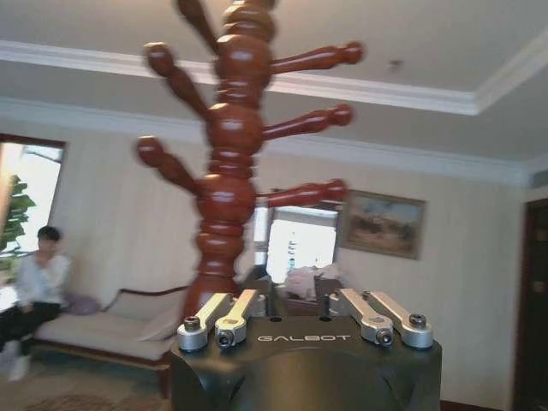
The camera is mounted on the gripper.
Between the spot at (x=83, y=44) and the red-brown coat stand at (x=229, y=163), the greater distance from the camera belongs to the spot at (x=83, y=44).
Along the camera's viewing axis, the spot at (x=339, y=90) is 2.57 m out.
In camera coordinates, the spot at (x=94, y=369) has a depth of 2.90 m.
